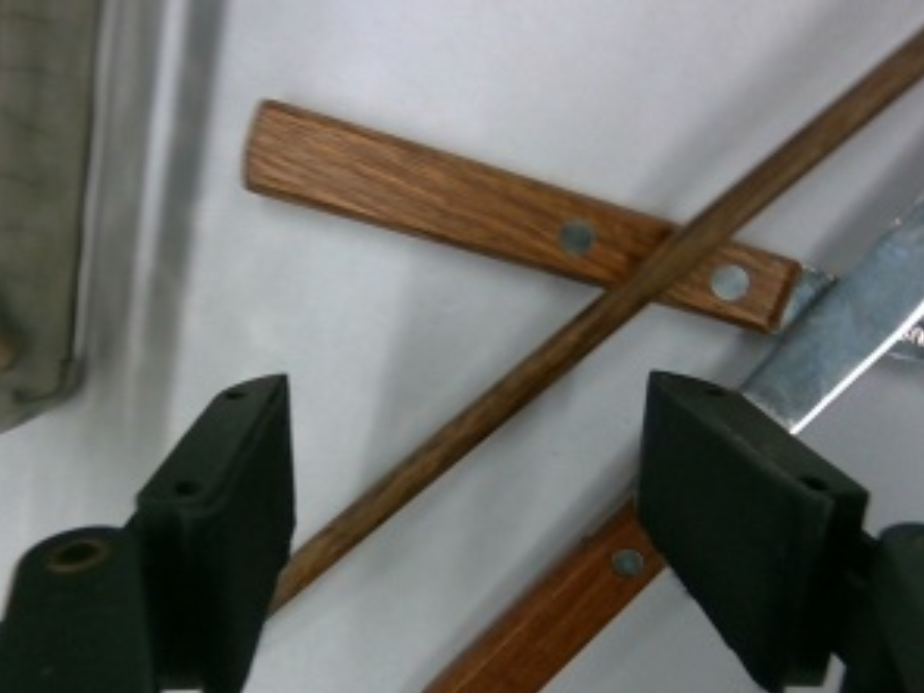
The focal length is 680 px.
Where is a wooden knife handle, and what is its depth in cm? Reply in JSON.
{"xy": [485, 685], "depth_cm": 14.2}
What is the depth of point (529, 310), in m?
0.130
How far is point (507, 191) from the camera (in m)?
0.117
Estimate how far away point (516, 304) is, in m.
0.130
